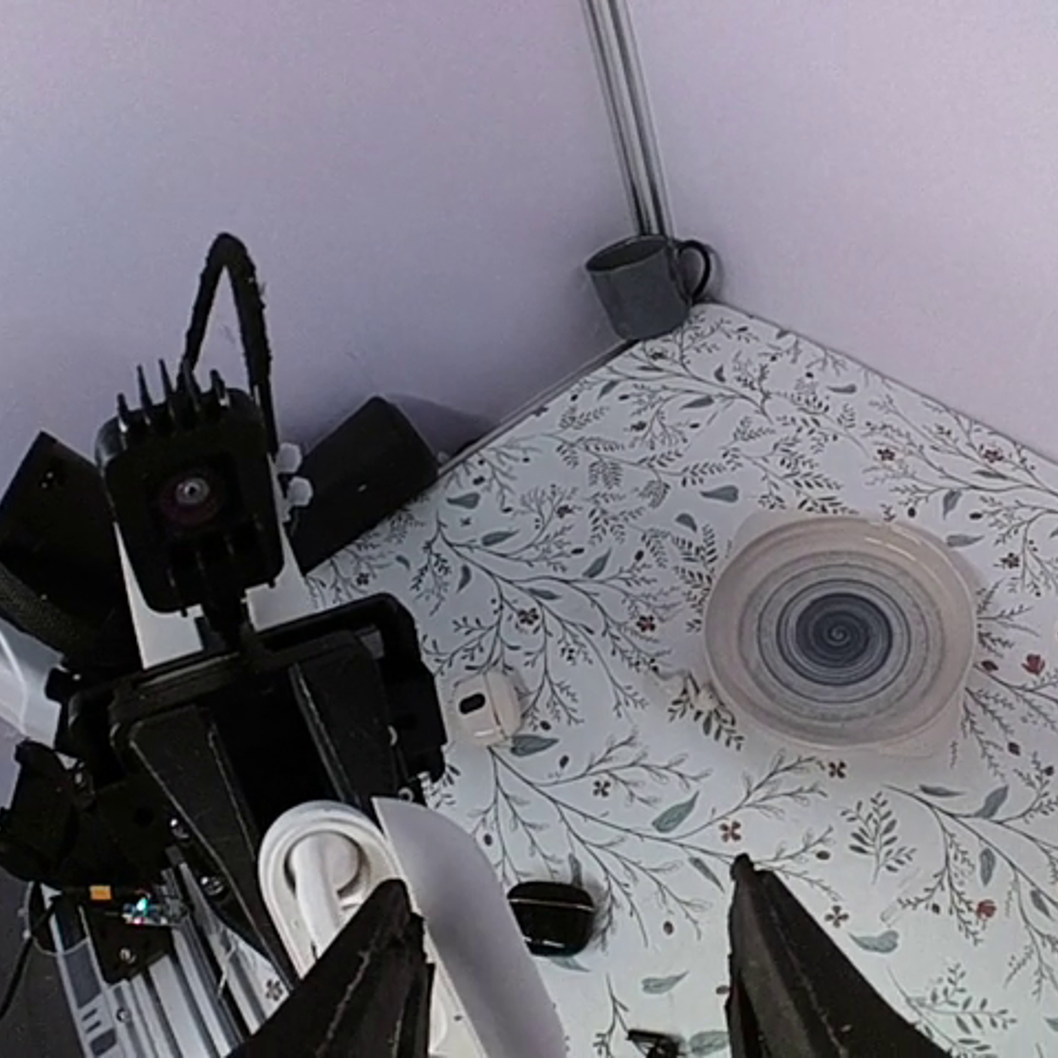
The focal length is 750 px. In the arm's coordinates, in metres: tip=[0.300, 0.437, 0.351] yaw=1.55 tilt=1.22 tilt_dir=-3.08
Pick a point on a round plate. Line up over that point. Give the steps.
Round plate: at (838, 618)
Where the gripper would land: (725, 1048)
Offset right in the image ≈ 0.110 m
Offset up in the image ≈ 0.261 m
Image right, in the arm's axes = (cos(yaw), sin(yaw)) = (cos(1.55), sin(1.55)) = (0.021, 1.000)
Image up, in the arm's axes = (-sin(yaw), cos(yaw)) = (-1.000, 0.021)
Move = offset right × image right + offset up × image up = 0.110 × (0.021, 1.000) + 0.261 × (-1.000, 0.021) = (-0.259, 0.115) m
Goal = tip + move = (0.300, 0.437) + (-0.259, 0.115) = (0.041, 0.552) m
Distance to move = √((-0.259)² + 0.115²) = 0.283 m
Lined up to begin with (within 0.02 m)? 0.283 ≥ 0.02, so no
